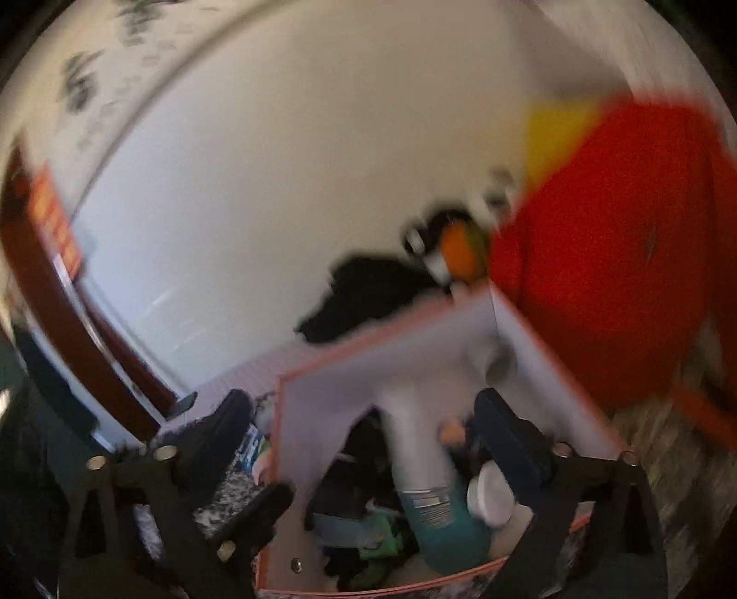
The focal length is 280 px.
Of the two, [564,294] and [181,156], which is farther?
[181,156]

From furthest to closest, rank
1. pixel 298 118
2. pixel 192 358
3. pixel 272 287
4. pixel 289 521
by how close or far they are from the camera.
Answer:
pixel 192 358 > pixel 272 287 > pixel 298 118 > pixel 289 521

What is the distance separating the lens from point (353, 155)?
58.5 centimetres

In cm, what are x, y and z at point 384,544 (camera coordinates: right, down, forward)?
(2.5, 26.0, 23.9)

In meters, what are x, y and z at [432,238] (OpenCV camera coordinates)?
(0.142, -0.151, 0.548)

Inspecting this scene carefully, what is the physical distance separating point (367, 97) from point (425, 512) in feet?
2.450

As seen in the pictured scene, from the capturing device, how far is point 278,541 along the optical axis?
0.778 ft

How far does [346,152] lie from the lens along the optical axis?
1.904 ft

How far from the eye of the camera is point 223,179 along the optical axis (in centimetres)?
60.4

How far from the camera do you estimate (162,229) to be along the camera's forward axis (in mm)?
665

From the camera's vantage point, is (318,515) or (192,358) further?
(192,358)

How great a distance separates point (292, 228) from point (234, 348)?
47.4 centimetres

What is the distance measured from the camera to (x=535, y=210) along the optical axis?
32.3cm

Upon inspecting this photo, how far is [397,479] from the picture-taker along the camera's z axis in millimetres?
284

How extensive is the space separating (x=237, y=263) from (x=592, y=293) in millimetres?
794

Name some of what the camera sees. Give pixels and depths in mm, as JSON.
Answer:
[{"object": "blurred white bulb", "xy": [491, 496], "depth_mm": 203}, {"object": "teal bottle", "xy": [447, 530], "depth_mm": 207}]

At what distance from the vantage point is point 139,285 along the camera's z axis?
2.512ft

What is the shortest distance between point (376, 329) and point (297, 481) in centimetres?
40.1
